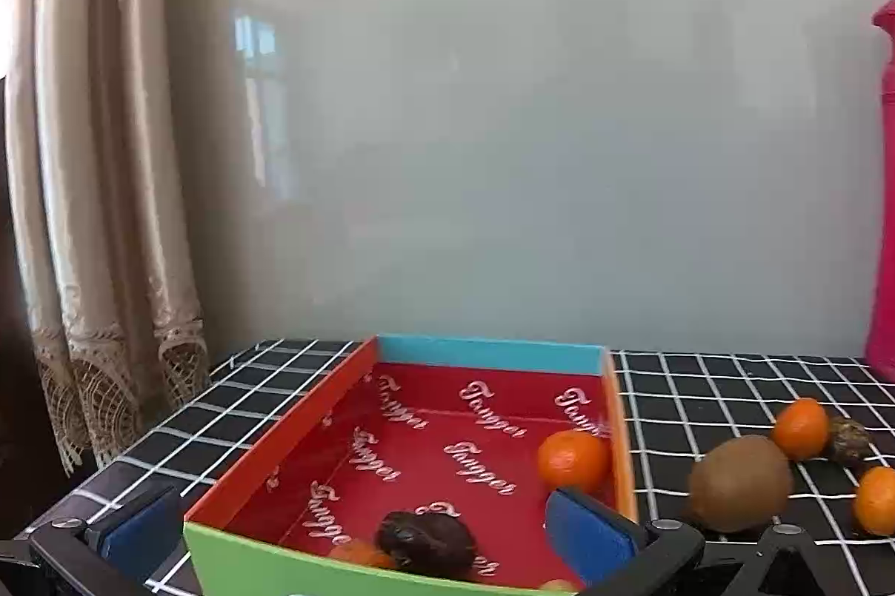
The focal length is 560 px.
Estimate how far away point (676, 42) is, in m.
0.423
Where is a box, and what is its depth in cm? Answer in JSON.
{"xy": [418, 422], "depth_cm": 40.0}
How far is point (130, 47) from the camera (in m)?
0.511
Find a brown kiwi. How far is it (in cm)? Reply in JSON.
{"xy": [743, 482], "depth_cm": 22.9}
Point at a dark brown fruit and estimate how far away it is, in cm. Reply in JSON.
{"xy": [434, 546], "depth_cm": 22.1}
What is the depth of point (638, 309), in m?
0.525
